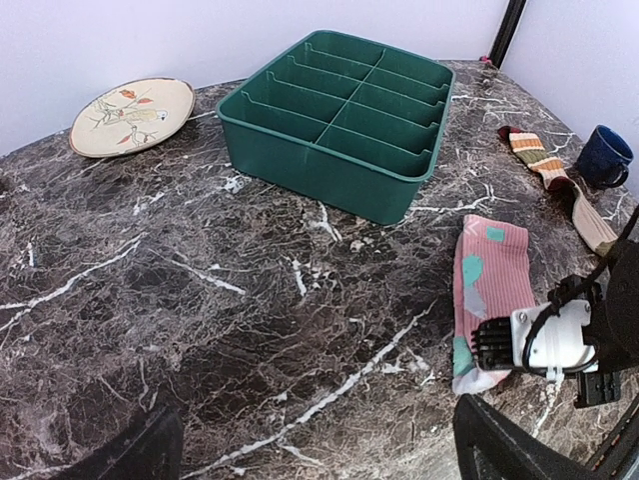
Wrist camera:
dist the dark blue mug at pixel column 604, row 155 to pixel column 300, row 204? -> 51.9 centimetres
Measure the tan sock at pixel column 559, row 182 to the pink sock at pixel column 491, row 272, straight line. -> 24.6 centimetres
Taking depth into account, what's the distance between pixel column 288, row 319 and pixel column 251, row 39? -> 47.3 centimetres
